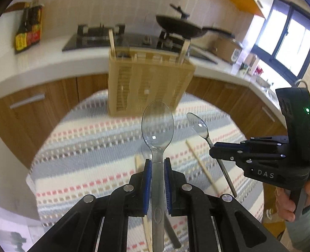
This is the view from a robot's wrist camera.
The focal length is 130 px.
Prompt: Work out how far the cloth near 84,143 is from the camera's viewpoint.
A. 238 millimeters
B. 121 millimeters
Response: A. 238 millimeters

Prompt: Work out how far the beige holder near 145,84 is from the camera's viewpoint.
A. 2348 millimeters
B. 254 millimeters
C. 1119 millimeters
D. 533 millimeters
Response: B. 254 millimeters

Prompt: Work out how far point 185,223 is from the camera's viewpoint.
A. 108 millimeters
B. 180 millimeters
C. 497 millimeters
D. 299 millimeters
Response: B. 180 millimeters

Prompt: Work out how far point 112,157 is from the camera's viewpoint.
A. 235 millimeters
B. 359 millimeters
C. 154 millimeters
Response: A. 235 millimeters

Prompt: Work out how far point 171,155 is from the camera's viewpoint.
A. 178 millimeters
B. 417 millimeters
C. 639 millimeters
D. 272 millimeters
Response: D. 272 millimeters

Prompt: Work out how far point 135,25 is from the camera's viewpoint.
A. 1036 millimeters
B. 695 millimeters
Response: B. 695 millimeters

